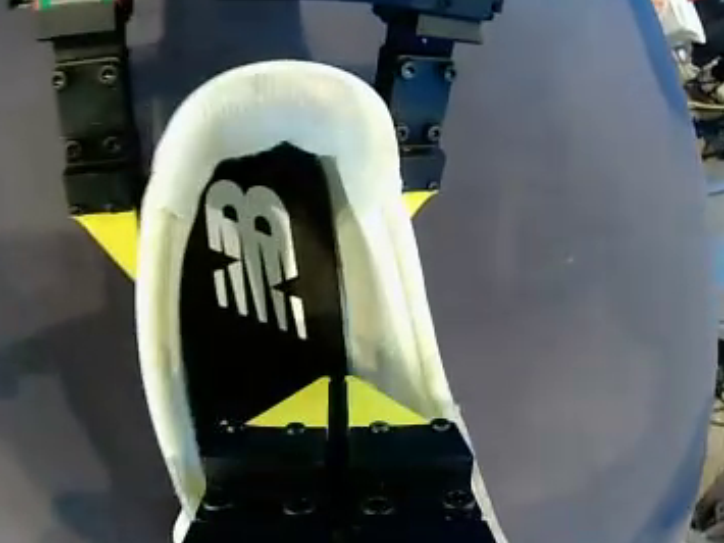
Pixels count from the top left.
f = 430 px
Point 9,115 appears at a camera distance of 5.4 in.
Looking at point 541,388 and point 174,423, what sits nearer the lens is point 174,423.
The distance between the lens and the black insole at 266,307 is 5.5 in.
